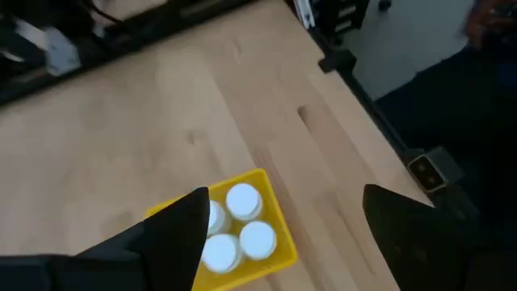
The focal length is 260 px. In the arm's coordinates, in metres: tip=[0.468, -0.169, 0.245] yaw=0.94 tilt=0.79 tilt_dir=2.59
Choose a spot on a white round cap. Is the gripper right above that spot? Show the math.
White round cap: at (257, 238)
Where the gripper would land: (285, 243)
Offset right in the picture ≈ -0.029 m
Offset up in the picture ≈ 0.002 m
Picture right, in the arm's axes = (cos(yaw), sin(yaw)) = (cos(0.94), sin(0.94)) = (0.590, 0.808)
Picture up, in the arm's axes = (-sin(yaw), cos(yaw)) = (-0.808, 0.590)
Move = offset right × picture right + offset up × picture up = -0.029 × (0.590, 0.808) + 0.002 × (-0.808, 0.590) = (-0.019, -0.022) m
Goal = tip + move = (0.468, -0.169) + (-0.019, -0.022) = (0.449, -0.191) m
Length of the move = √((-0.019)² + (-0.022)²) = 0.029 m
Lined up (within 0.02 m)? 0.029 ≥ 0.02, so no
